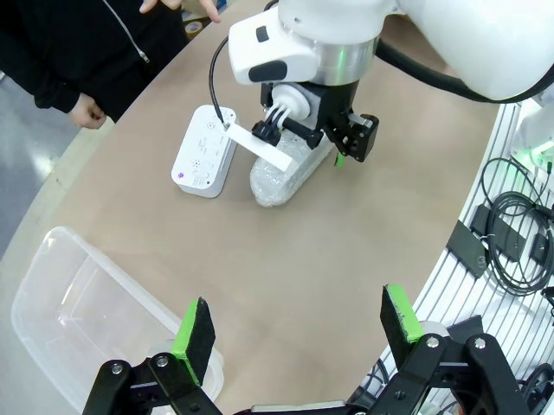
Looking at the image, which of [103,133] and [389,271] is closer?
[389,271]

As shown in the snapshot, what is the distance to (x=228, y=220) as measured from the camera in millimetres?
467

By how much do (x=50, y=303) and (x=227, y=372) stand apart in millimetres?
321

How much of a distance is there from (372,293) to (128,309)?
377mm

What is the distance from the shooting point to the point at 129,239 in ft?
1.54

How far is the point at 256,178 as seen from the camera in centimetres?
40.1

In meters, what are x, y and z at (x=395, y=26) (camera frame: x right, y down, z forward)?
(0.248, -0.385, 0.540)

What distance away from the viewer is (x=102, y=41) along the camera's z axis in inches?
19.83

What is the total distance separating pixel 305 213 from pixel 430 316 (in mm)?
345

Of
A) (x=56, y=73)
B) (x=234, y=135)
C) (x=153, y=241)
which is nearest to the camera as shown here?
(x=234, y=135)

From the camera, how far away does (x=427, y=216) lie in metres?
0.45

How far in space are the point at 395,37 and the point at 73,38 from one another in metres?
0.65

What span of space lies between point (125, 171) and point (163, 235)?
14.0 centimetres

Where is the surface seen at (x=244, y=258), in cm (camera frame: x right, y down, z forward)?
(-4.6, 6.8, 45.2)

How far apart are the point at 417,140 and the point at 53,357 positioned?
690 mm

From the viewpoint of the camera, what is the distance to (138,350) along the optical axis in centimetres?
42.9

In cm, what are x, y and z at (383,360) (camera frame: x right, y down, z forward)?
(20.5, 28.7, 53.0)

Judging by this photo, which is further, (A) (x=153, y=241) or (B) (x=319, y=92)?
(A) (x=153, y=241)

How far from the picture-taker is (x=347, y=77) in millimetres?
238

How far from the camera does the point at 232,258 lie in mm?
453

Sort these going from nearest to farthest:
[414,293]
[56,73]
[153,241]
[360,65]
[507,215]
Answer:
1. [360,65]
2. [414,293]
3. [153,241]
4. [56,73]
5. [507,215]

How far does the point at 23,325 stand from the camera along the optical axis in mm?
357

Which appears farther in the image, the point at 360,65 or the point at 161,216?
the point at 161,216
